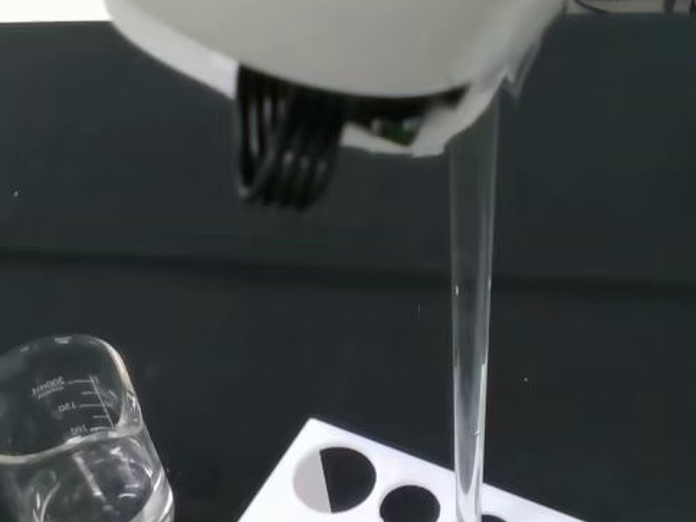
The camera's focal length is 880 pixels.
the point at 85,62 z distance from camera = 77.9 centimeters
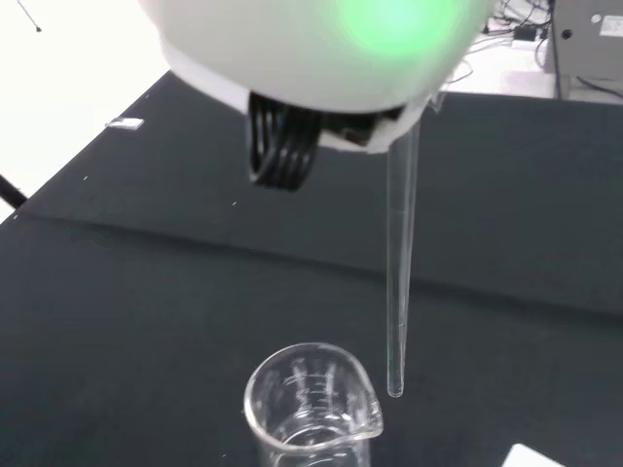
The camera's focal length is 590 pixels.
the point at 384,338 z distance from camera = 47.1 centimeters
